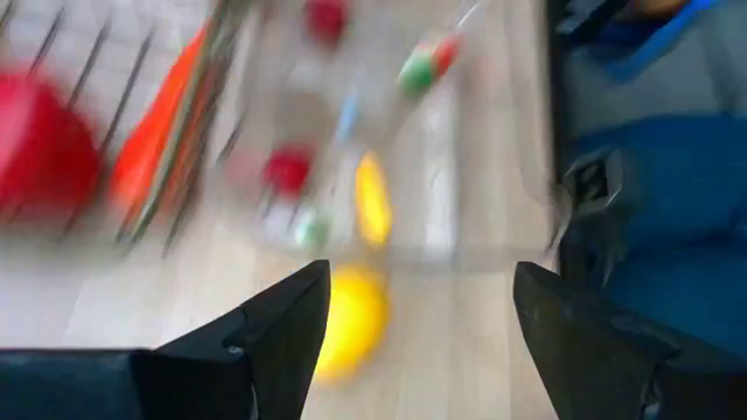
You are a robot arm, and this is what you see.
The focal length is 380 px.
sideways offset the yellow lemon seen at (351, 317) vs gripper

I'd say 2.5 centimetres left.

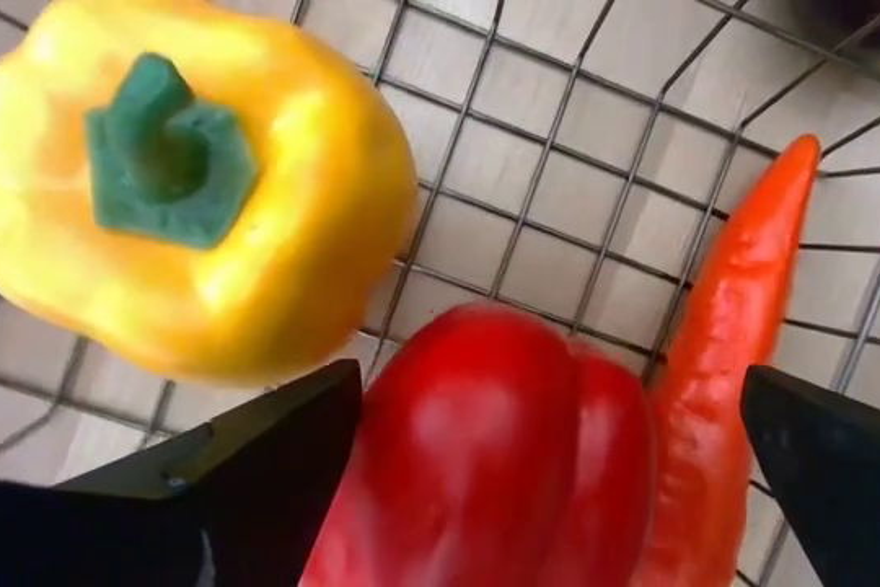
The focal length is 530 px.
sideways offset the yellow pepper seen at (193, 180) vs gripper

I'd say 6.0 centimetres left.

